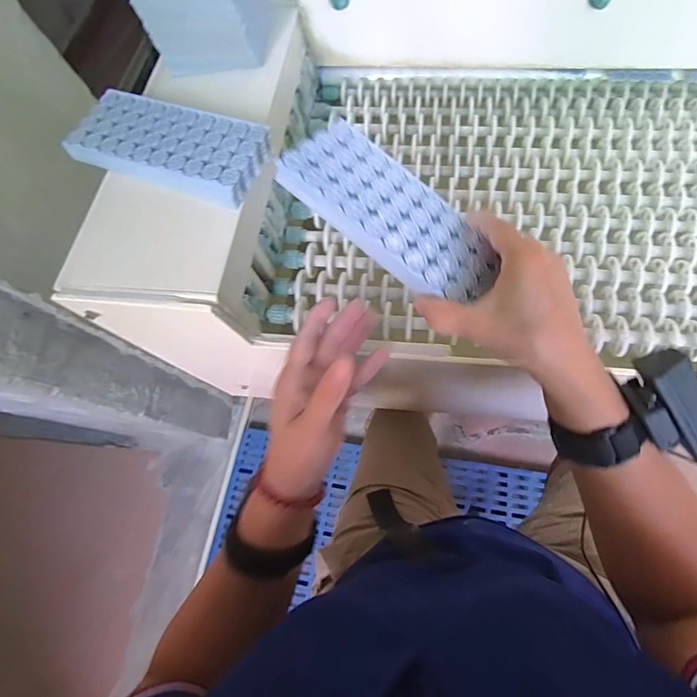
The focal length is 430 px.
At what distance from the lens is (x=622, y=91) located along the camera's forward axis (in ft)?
1.653

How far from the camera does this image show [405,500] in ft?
2.056

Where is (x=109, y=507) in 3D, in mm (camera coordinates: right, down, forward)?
(-756, 494, 1556)

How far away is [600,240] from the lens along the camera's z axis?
0.449 metres

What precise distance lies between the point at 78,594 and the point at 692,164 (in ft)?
6.371

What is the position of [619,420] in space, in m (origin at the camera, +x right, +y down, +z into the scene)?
(0.170, 0.044, 0.261)

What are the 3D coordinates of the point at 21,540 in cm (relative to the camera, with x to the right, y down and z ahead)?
(-97.1, 55.9, 149.8)

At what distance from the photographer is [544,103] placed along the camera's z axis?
1.702 feet

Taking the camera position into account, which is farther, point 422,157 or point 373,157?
point 422,157

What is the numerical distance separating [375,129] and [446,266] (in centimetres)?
33.5

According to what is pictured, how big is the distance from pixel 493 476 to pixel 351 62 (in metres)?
1.112

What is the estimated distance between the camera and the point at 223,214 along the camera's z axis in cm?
39.0

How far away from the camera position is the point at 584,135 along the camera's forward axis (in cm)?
49.5

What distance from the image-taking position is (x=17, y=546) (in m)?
1.501

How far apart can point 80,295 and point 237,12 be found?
30.6 centimetres

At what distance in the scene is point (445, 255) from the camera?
0.312 meters

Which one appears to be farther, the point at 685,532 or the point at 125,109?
the point at 125,109

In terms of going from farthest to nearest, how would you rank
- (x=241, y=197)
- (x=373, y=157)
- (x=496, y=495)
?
(x=496, y=495) → (x=241, y=197) → (x=373, y=157)

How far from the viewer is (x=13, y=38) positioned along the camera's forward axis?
564 mm

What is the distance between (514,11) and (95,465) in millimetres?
1638

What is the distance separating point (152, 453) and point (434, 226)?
1488 millimetres

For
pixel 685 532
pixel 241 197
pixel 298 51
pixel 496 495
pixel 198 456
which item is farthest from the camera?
pixel 198 456

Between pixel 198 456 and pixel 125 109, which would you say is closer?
pixel 125 109
